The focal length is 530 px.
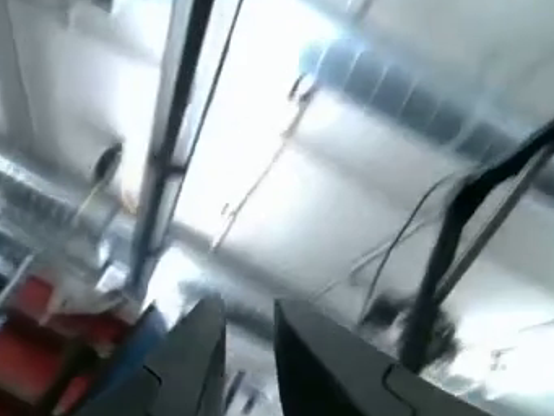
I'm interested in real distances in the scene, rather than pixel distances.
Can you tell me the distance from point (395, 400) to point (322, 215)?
2.54 metres

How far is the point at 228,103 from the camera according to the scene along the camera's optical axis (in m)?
2.14

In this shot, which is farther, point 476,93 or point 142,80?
point 142,80

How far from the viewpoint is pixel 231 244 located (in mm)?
3050

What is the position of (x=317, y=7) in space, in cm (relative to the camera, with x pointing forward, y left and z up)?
(169.0, -11.8, 61.8)

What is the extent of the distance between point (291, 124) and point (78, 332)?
55.89 inches

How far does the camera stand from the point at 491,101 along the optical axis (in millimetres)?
1784

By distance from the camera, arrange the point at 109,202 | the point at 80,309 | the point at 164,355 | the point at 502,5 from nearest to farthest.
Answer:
the point at 164,355 < the point at 502,5 < the point at 80,309 < the point at 109,202

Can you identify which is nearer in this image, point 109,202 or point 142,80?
point 142,80

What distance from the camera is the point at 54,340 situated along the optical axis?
2445 mm

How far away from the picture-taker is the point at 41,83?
8.104 feet

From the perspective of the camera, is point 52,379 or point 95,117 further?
point 95,117

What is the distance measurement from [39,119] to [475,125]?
210.4 centimetres

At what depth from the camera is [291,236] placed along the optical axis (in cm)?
282.1

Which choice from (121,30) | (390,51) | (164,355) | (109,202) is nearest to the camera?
(164,355)

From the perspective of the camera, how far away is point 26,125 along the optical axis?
110.19 inches

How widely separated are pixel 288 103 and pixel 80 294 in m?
1.39

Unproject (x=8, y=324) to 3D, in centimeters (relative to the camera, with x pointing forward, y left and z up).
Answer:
(245.9, 134.4, -58.3)

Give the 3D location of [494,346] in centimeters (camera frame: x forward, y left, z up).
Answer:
(299.4, -115.7, -75.3)

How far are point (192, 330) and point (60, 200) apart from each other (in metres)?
3.46

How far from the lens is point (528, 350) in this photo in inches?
113.78

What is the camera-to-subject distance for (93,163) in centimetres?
288.9

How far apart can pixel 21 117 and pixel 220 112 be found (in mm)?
1290
